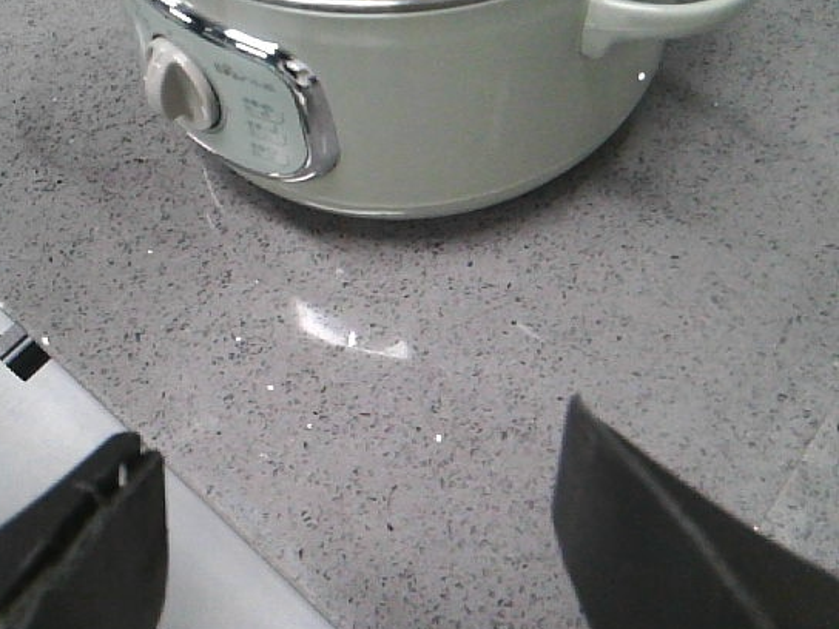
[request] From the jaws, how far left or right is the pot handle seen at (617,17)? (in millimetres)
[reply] 87 mm to the right
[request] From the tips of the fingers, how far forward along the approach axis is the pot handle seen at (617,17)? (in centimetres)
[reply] approx. 16.8 cm
